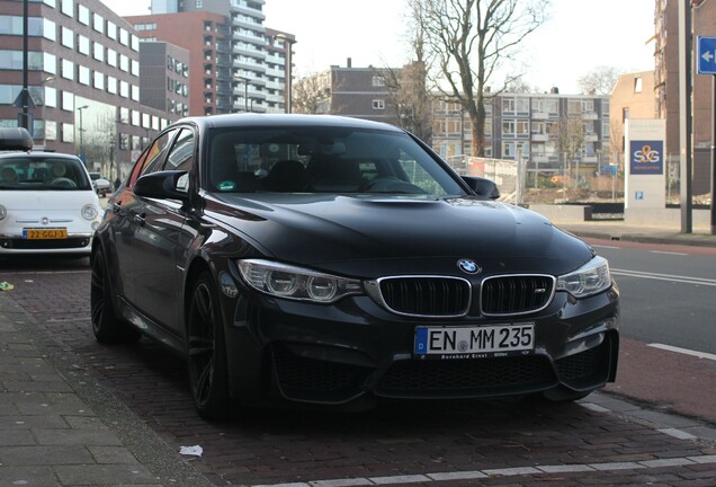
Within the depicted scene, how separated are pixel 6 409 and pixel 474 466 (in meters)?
2.32

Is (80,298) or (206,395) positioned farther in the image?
(80,298)

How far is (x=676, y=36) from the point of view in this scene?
69500 millimetres

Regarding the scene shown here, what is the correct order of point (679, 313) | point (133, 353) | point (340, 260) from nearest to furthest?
point (340, 260) → point (133, 353) → point (679, 313)

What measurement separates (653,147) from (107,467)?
2753 centimetres

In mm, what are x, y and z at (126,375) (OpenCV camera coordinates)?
(-1449, 828, 6297)

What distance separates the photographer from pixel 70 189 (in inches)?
568

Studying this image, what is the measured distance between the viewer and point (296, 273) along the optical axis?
4473 millimetres

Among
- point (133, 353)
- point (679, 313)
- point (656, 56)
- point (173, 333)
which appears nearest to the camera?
point (173, 333)

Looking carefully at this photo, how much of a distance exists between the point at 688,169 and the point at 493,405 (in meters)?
19.9

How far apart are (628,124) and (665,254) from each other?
1095 cm

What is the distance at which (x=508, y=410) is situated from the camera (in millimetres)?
5379

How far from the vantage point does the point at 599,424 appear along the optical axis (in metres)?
5.15

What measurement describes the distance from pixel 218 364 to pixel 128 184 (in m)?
3.15

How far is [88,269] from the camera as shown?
14117 mm

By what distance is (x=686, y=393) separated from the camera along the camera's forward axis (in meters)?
6.13

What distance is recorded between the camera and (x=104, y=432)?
14.8ft

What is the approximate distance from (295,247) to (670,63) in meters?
68.4

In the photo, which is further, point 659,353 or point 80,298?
point 80,298

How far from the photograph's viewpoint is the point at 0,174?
14203 millimetres

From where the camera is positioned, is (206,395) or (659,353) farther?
(659,353)

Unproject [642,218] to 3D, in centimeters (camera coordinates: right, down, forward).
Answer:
(847, -76, 2997)

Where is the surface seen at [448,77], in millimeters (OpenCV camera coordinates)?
(4555, -8346, 50531)
